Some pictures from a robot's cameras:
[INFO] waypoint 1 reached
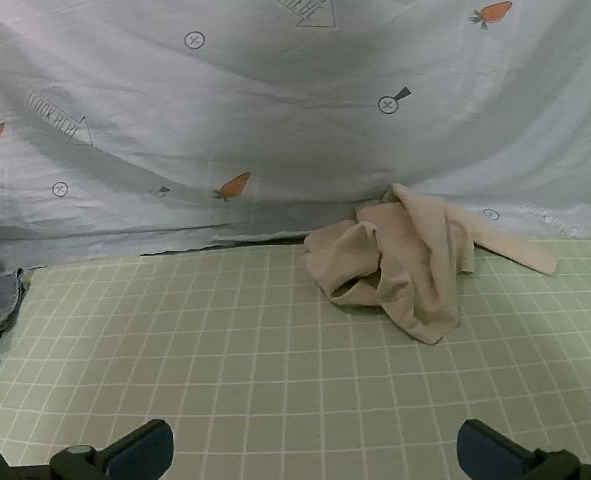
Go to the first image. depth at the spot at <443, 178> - 26.0 inches
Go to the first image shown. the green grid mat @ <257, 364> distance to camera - 17.9 inches
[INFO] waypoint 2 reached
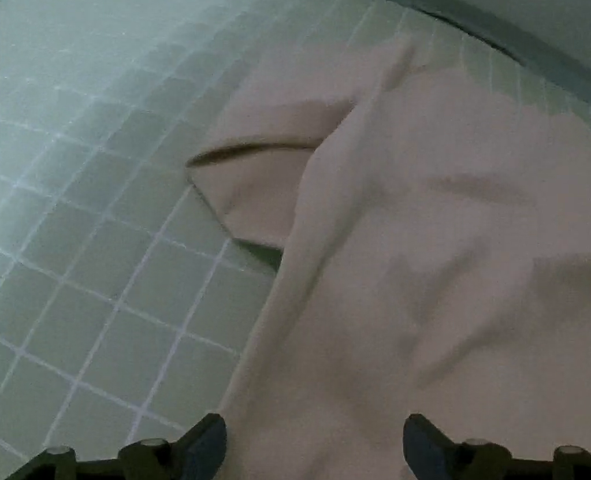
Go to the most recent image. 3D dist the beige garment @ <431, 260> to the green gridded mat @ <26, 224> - 9.5 inches
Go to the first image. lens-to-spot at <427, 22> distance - 21.3 inches
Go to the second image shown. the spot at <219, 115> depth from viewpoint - 11.6 inches
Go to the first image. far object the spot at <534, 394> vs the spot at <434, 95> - the spot at <434, 95>
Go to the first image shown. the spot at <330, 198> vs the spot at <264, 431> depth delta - 12.1 inches
